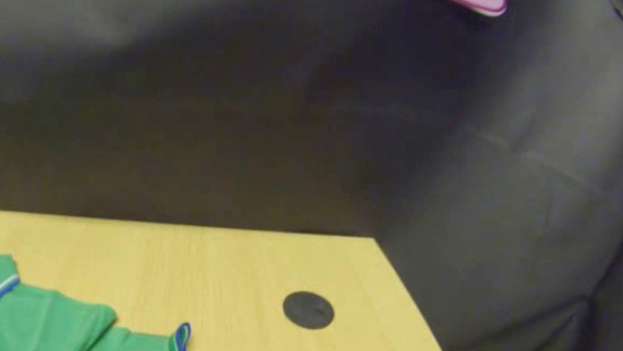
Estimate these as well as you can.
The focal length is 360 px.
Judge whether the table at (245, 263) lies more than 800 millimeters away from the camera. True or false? False.
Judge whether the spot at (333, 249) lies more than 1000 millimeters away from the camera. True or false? False.
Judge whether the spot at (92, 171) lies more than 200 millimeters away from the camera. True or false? True.
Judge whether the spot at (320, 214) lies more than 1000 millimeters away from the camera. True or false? False.
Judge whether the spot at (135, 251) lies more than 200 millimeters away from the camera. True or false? True.
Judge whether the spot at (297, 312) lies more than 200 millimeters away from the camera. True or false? True.
